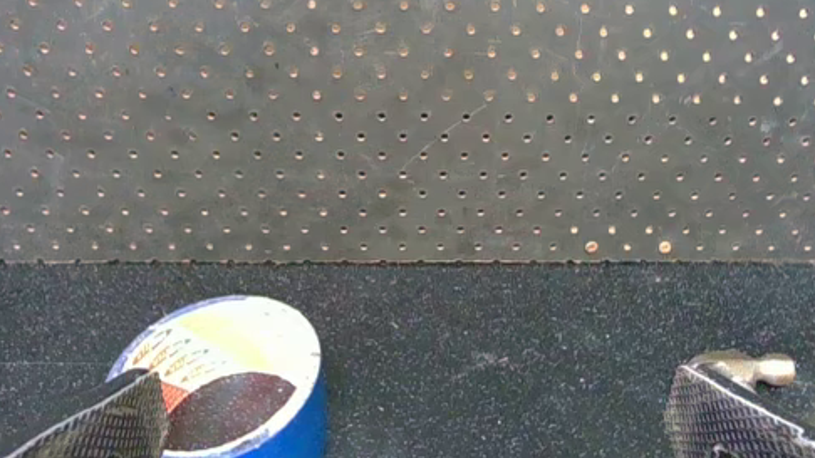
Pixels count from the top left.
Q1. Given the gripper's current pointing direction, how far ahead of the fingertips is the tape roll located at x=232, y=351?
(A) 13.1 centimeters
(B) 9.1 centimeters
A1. (A)

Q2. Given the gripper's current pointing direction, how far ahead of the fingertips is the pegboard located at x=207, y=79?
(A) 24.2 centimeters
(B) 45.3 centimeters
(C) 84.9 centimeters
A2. (A)

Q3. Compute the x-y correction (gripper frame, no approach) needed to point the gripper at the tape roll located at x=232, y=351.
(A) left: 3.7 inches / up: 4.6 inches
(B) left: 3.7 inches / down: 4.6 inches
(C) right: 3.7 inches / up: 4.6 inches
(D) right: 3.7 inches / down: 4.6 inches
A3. (B)

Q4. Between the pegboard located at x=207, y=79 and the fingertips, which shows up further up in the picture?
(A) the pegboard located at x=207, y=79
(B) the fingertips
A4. (A)

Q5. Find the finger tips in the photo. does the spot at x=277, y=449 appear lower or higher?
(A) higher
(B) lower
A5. (B)

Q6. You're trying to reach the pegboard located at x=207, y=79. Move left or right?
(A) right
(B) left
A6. (B)

